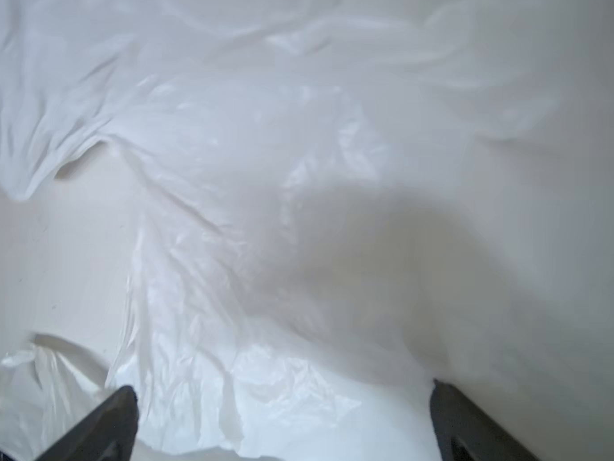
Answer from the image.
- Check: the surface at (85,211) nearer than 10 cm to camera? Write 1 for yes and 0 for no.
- 0
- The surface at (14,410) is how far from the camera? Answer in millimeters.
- 273 mm from the camera.
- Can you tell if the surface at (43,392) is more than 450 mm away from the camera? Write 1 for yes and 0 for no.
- 0
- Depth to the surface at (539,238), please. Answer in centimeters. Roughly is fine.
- Roughly 12 cm from the viewpoint.
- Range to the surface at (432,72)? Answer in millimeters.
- I'd estimate 127 mm.
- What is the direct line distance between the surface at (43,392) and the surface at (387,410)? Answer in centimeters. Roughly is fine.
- 30 cm or so.
